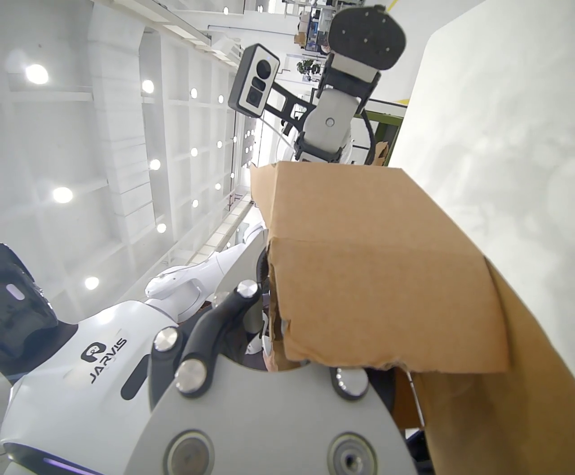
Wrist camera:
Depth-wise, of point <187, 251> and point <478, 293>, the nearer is point <478, 293>.
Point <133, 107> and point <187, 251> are 372 centimetres apart.
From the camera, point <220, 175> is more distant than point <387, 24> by 689 centimetres.
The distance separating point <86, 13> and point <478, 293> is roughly 545 centimetres.
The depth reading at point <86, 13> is 299 centimetres.
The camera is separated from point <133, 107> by 404 centimetres.
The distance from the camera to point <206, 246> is 657 centimetres.
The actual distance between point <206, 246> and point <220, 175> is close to 236 centimetres.
